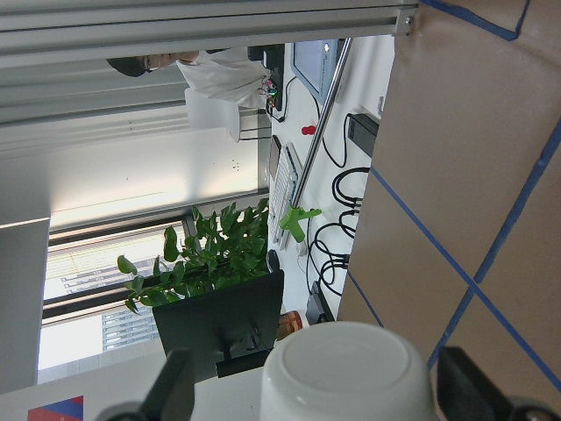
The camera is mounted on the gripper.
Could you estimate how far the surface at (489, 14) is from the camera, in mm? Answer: 367 mm
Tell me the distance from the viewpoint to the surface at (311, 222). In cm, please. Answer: 112.5 cm
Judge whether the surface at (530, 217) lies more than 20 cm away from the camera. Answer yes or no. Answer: yes
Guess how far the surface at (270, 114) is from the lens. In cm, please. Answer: 125.4 cm
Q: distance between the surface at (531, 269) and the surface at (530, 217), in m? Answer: 0.050 m
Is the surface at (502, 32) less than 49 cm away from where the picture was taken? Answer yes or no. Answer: yes
